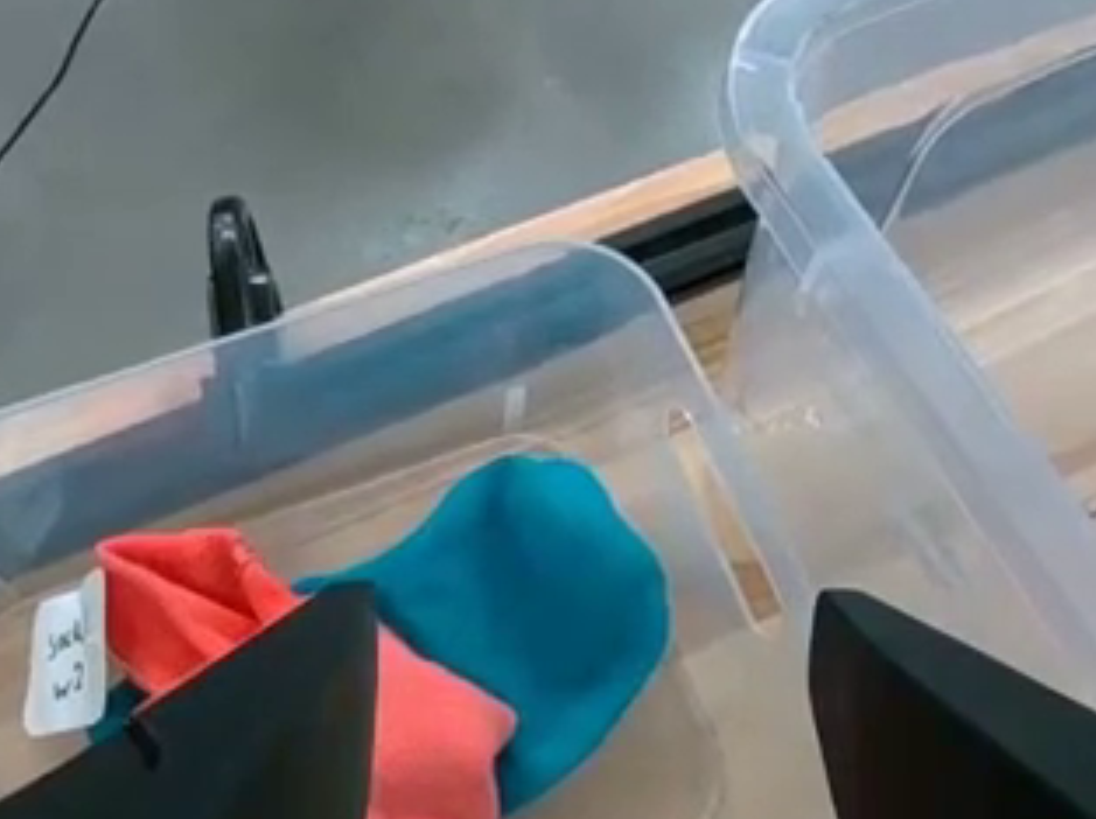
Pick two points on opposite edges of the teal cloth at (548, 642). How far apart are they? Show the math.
Actual size ≈ 7.0 cm
Edge pixels: (432, 517), (617, 717)
Size in pixels = √((617 - 432)² + (717 - 517)²) = 272 px
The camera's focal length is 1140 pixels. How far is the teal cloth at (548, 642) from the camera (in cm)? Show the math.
Depth = focal length × actual size / size in pixels = 1140 × 7.0 / 272 = 29.3 cm
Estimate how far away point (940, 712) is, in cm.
8.0
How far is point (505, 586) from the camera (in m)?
0.294
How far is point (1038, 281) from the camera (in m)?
0.354
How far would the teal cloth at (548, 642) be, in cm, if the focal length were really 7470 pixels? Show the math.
Depth = focal length × actual size / size in pixels = 7470 × 7.0 / 272 = 192.2 cm
